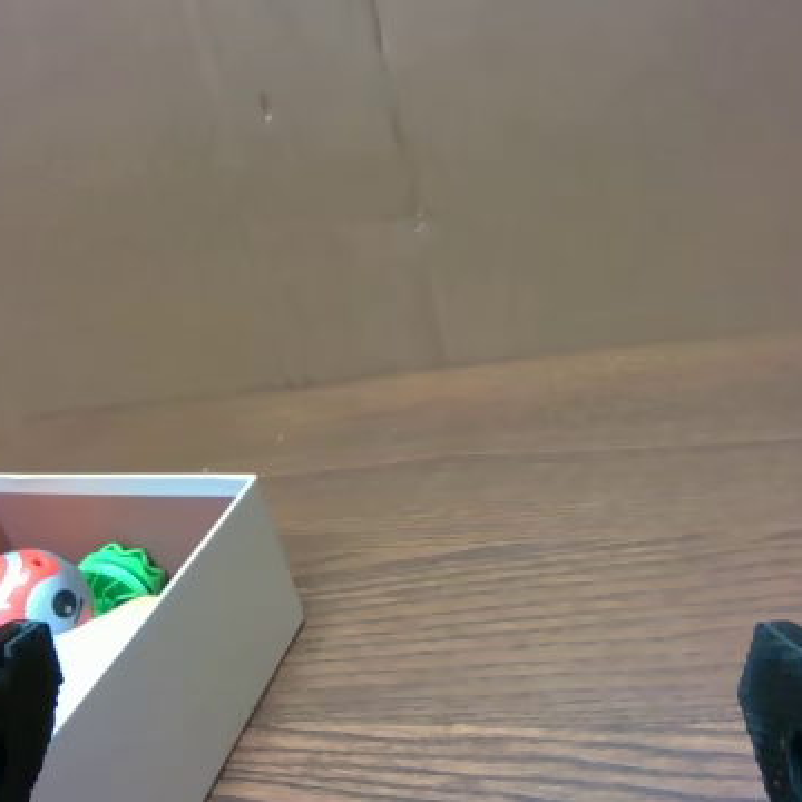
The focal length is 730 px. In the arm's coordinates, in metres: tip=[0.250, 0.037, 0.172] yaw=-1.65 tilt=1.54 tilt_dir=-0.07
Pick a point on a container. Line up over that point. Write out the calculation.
Container: pixel (219, 624)
Where the gripper would land: below the picture
Error right in the picture: about -0.099 m
Error up in the picture: about 0.159 m
Picture right, in the arm's axes = (cos(yaw), sin(yaw)) = (cos(-1.65), sin(-1.65)) = (-0.079, -0.997)
Picture up, in the arm's axes = (-sin(yaw), cos(yaw)) = (0.997, -0.079)
Move = error right * picture right + error up * picture up = -0.099 * (-0.079, -0.997) + 0.159 * (0.997, -0.079) = (0.166, 0.086) m
Goal = tip + move = (0.250, 0.037) + (0.166, 0.086) = (0.416, 0.123) m
Length of the move = sqrt(0.166^2 + 0.086^2) = 0.187 m
Lined up before the move (within 0.02 m)? 0.187 >= 0.02, so no
